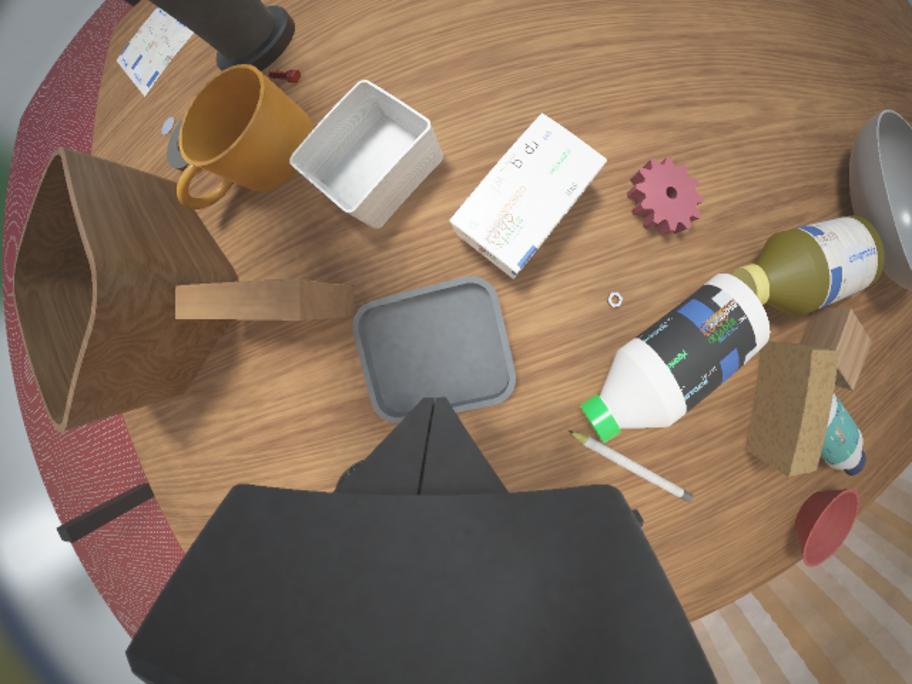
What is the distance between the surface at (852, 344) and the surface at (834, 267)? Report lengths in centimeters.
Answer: About 7.8 centimeters.
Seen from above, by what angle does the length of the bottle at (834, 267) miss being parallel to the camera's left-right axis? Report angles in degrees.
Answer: About 16°.
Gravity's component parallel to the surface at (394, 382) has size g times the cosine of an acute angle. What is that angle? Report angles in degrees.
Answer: About 90°.
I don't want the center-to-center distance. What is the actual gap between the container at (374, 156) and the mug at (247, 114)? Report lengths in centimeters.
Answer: About 2.7 centimeters.
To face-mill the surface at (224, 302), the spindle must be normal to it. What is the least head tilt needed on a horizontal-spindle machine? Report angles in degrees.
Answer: About 90°.
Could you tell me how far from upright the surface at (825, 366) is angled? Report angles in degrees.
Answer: About 90°.
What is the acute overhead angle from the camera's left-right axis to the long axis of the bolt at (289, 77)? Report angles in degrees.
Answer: About 23°.
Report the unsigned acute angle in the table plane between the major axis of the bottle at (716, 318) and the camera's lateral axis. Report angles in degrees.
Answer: About 35°.
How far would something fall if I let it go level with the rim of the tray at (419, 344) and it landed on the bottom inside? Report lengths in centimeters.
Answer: About 1.2 centimeters.
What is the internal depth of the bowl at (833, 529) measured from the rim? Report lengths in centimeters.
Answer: About 4.0 centimeters.
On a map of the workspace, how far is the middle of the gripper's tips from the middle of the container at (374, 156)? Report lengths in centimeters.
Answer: About 16.3 centimeters.
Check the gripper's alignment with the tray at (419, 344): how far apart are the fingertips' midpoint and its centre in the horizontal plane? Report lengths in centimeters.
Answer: About 2.3 centimeters.
